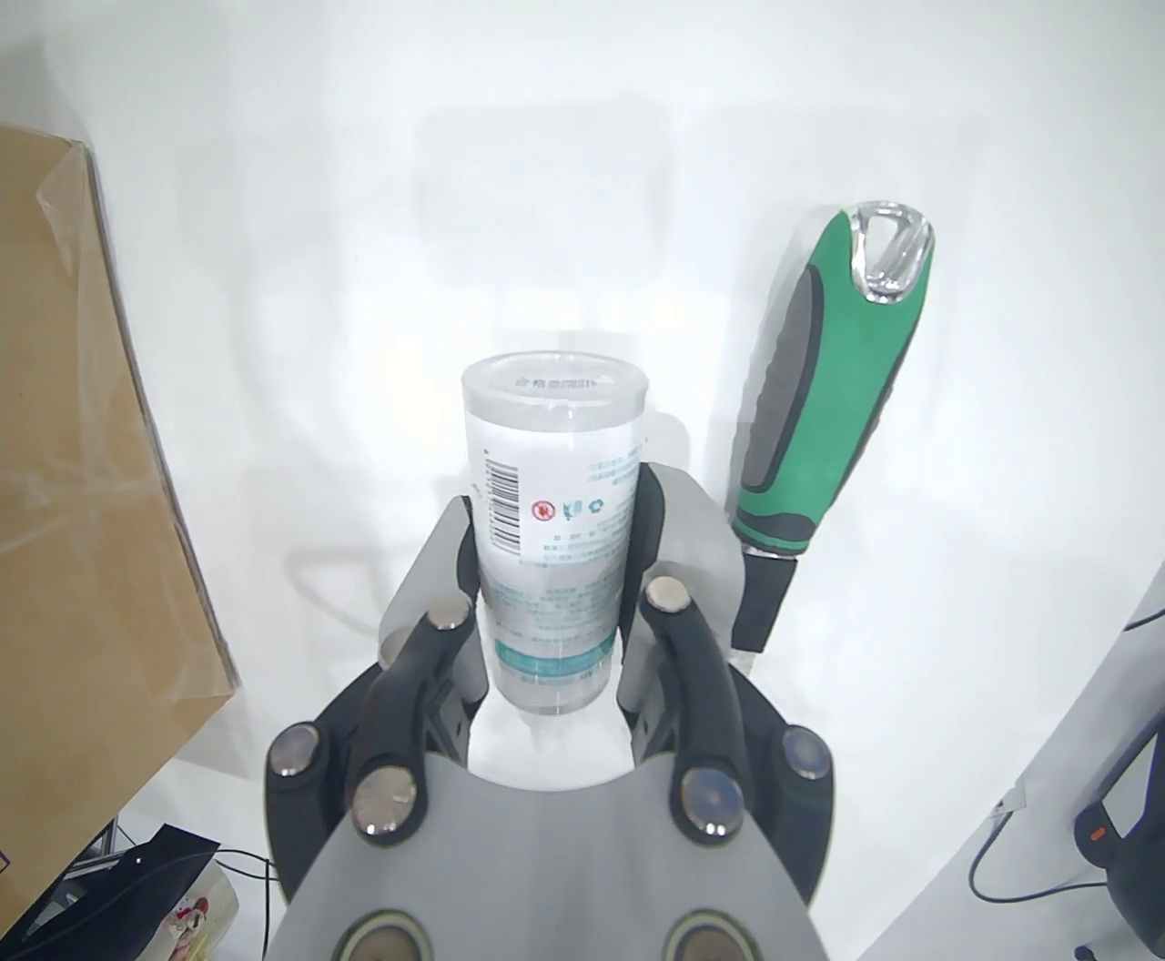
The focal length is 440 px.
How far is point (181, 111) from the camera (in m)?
0.116
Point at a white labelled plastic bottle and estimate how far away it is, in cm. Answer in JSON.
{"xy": [552, 425], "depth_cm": 8.4}
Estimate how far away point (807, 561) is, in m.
0.143
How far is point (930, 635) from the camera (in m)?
0.147
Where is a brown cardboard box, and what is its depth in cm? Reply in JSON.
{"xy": [115, 662], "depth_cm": 15.4}
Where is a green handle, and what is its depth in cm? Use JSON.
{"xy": [851, 318], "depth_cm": 9.2}
